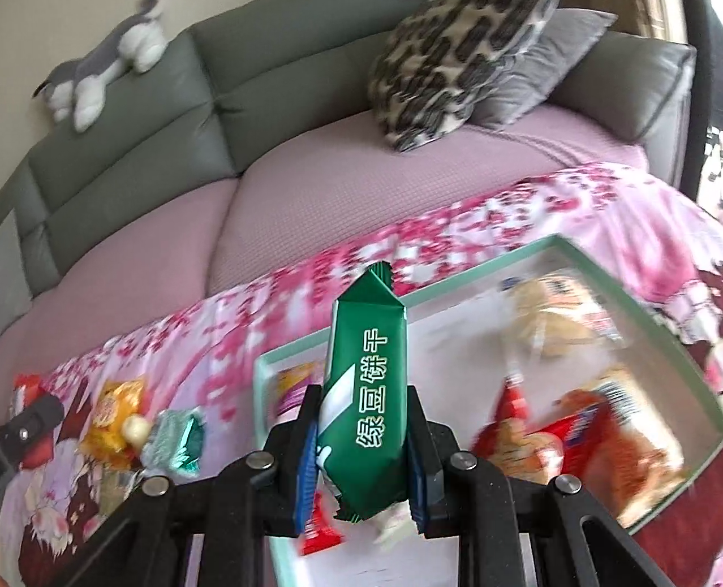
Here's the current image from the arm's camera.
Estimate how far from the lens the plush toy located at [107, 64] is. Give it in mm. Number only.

729

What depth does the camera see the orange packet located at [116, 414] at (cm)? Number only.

28

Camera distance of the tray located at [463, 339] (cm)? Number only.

27

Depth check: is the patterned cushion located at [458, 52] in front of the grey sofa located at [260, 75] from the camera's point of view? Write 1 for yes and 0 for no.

1

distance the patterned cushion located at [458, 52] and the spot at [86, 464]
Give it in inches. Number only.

30

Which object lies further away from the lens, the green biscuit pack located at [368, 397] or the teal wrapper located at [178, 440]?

teal wrapper

